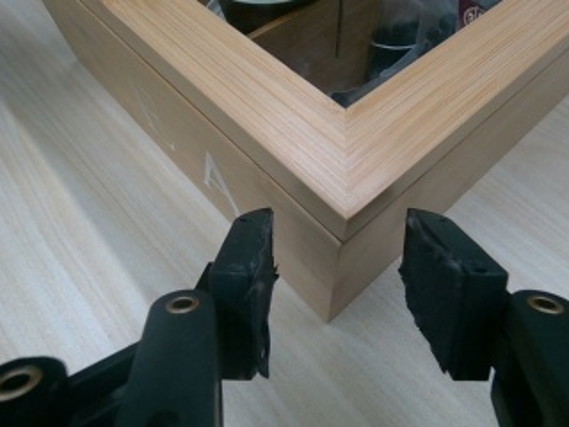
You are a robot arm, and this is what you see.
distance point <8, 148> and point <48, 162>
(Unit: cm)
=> That's roughly 2.8 centimeters.
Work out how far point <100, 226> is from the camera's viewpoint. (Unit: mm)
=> That's 189 millimeters.
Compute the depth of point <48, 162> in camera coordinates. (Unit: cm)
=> Estimated at 21.1 centimeters.
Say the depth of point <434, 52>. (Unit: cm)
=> Looks like 11.2 centimeters.
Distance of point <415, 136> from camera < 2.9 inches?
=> No.
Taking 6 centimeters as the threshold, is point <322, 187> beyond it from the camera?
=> Yes.
